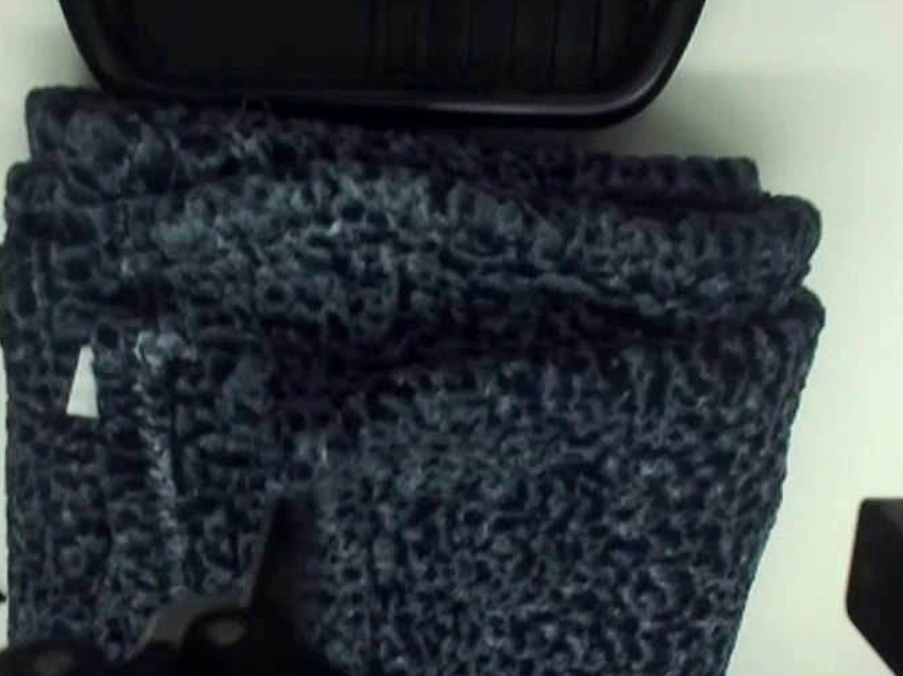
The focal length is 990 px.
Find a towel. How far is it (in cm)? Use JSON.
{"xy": [440, 332], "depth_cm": 37.0}
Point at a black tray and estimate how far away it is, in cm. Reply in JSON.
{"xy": [470, 19], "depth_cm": 41.3}
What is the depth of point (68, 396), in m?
0.39
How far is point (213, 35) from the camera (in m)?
0.42
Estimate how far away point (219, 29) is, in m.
0.42
